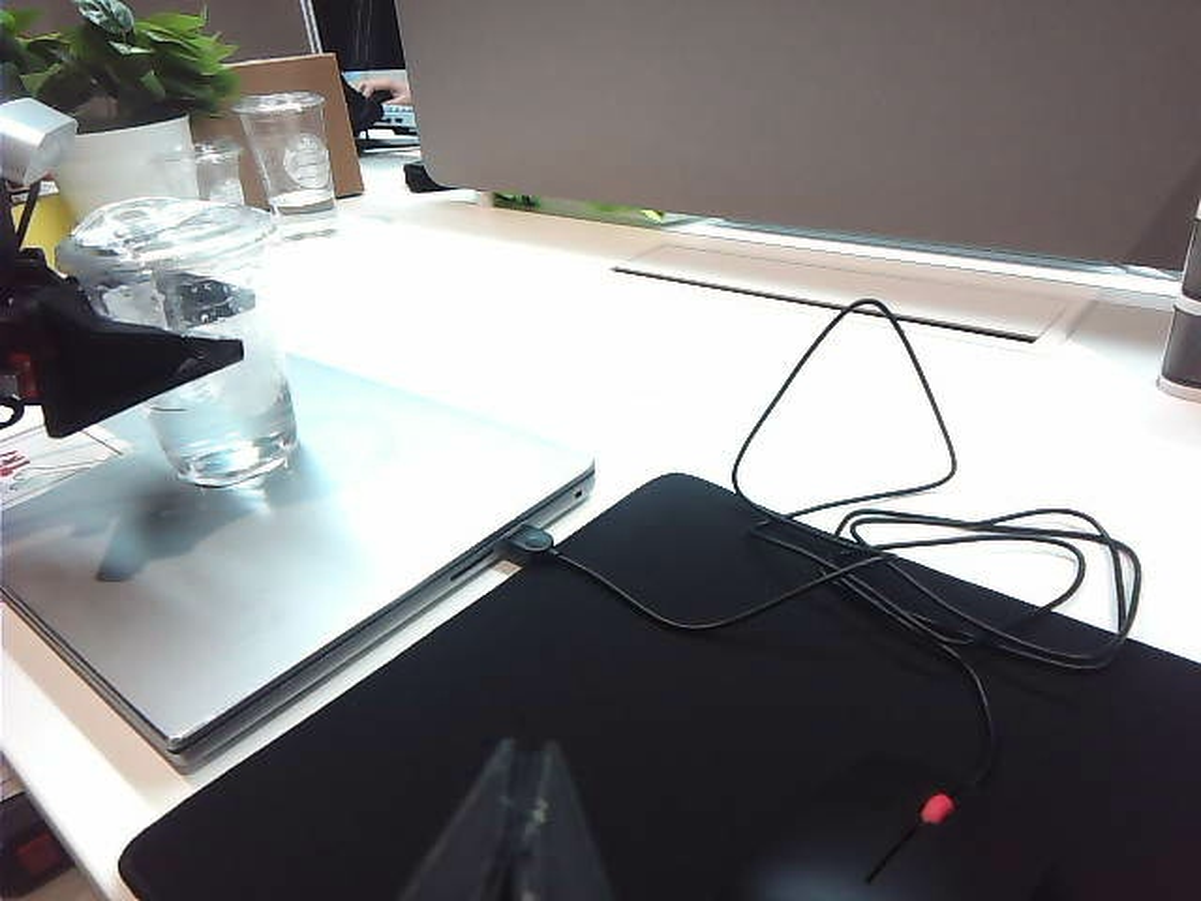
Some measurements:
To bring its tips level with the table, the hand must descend 15.7 centimeters.
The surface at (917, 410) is 0.0 centimeters above the table.
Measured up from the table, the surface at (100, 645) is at 1.8 centimeters.
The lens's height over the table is 23.5 centimeters.
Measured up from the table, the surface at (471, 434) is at 2.1 centimeters.
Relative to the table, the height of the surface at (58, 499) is 1.9 centimeters.
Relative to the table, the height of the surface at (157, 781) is 0.0 centimeters.
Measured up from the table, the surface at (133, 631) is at 1.8 centimeters.
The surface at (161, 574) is 1.9 centimeters above the table.
